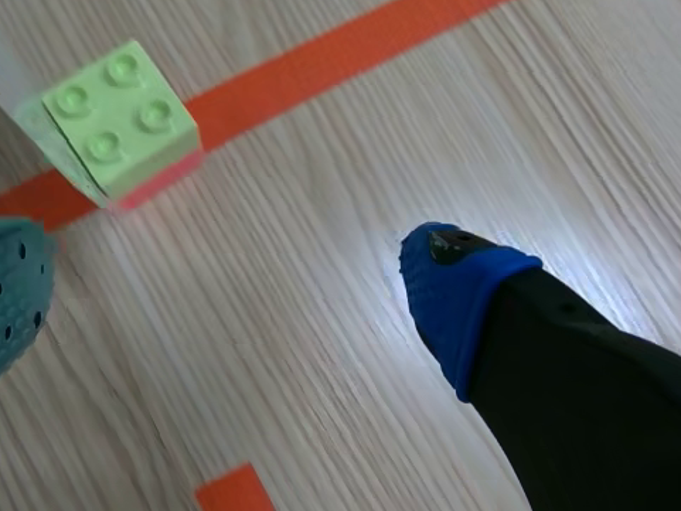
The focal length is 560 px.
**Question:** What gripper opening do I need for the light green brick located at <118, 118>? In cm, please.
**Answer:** 3.1 cm

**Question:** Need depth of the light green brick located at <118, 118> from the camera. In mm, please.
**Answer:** 152 mm

